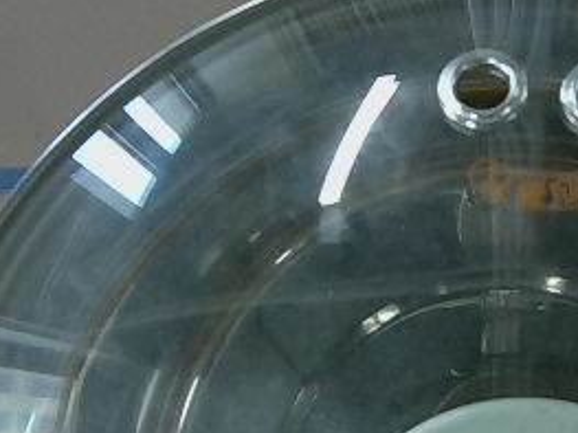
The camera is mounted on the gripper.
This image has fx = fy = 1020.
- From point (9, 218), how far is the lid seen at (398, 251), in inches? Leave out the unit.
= 3.5
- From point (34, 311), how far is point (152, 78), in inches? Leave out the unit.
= 2.2
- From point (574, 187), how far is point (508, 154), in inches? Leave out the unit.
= 0.7
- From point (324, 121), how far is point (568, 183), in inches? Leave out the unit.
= 2.4
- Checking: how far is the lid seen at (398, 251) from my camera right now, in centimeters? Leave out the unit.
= 24.8
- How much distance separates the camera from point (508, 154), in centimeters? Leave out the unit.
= 23.4
